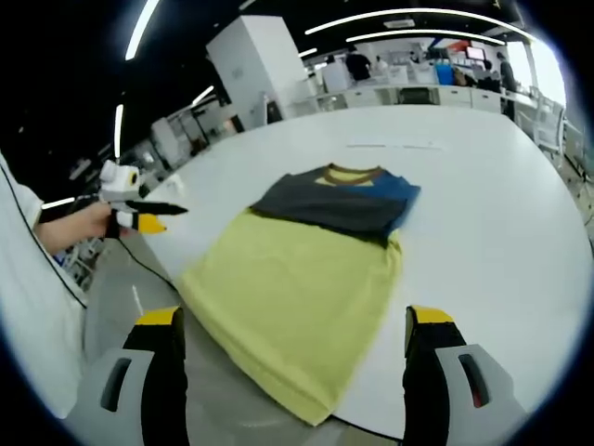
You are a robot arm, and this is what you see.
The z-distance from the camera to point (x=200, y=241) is 44 cm.
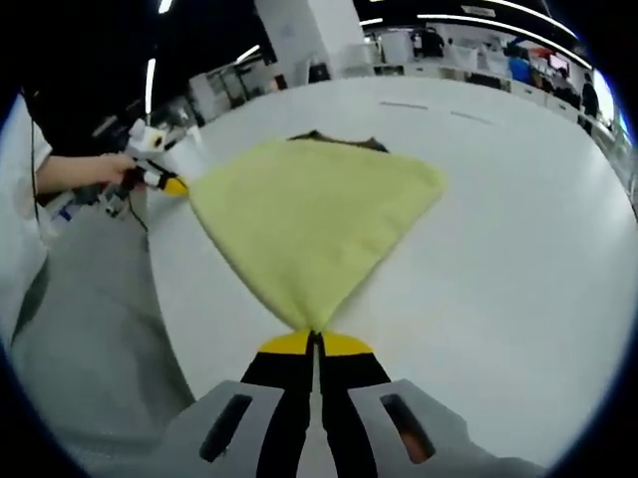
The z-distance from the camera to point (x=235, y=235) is 20 cm.
